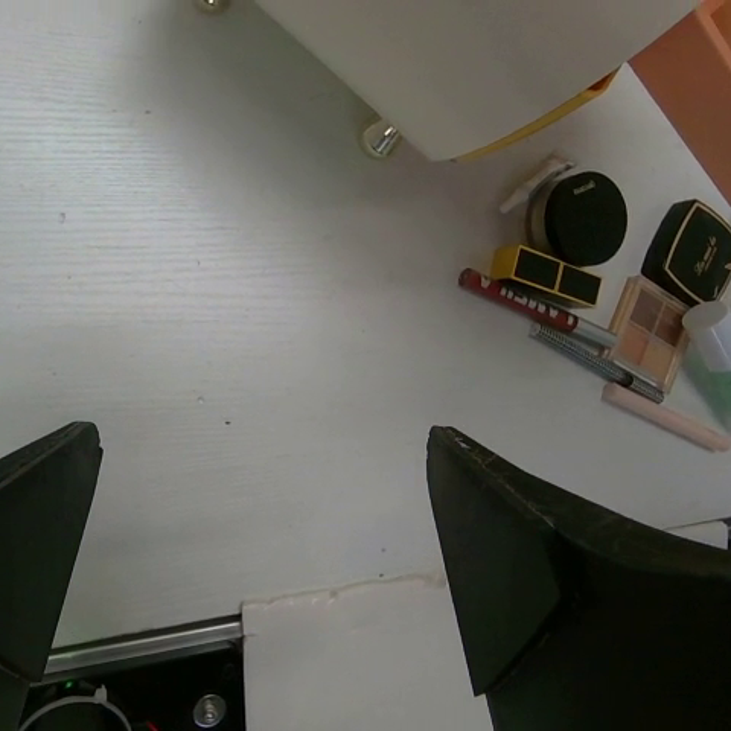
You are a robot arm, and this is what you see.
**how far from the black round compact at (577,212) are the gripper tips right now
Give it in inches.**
About 13.2 inches

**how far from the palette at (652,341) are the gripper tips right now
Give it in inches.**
About 16.1 inches

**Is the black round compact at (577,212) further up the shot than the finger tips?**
Yes

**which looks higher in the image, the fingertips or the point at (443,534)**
The fingertips

